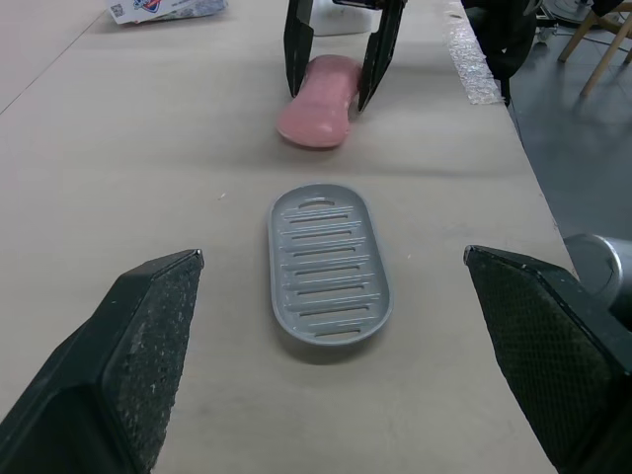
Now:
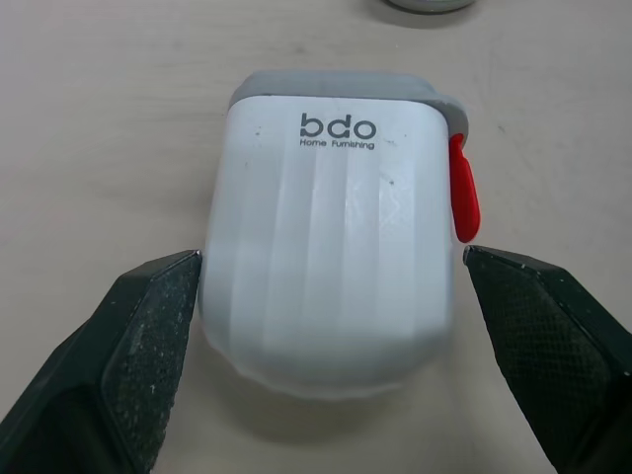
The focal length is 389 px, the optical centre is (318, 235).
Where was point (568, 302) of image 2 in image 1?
on the gripper
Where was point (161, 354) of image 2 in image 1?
on the gripper
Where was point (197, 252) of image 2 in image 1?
on the gripper
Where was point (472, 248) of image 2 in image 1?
on the gripper
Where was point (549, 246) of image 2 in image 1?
out of view
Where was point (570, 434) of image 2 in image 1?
on the gripper
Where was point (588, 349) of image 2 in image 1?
on the gripper
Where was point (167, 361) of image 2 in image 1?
on the gripper
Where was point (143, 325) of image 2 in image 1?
on the gripper
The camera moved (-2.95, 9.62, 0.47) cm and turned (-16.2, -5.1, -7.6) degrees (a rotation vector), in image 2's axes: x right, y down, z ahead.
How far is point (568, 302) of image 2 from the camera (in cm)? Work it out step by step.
In image 1: it moves with the camera, so can't triangulate
Depth by eye ~ 6.6 cm
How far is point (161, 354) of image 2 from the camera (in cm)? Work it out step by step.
In image 1: it moves with the camera, so can't triangulate
Depth by eye ~ 7.4 cm
